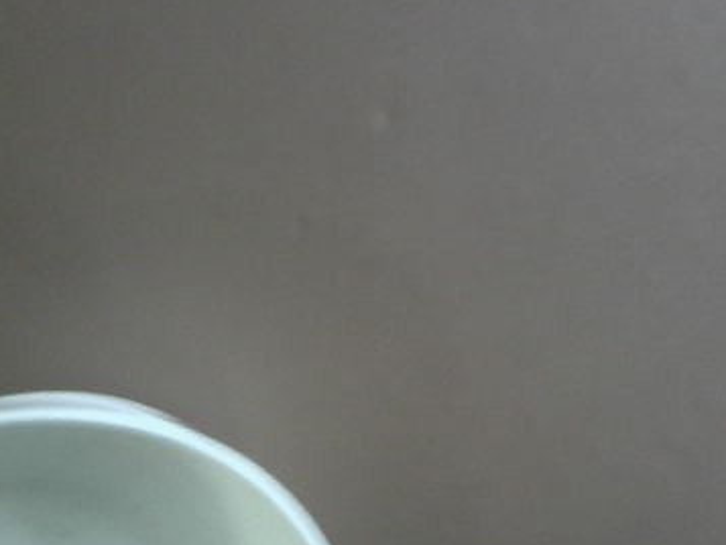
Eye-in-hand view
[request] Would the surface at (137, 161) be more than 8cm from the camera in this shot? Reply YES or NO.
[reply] YES
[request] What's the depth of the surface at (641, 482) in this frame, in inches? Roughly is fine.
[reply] 10in
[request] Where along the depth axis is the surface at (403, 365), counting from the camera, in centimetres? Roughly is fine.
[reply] 23cm
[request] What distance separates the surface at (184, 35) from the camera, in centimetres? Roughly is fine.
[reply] 20cm
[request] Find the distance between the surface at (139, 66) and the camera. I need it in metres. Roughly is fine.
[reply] 0.20m
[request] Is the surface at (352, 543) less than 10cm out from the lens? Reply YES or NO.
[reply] NO
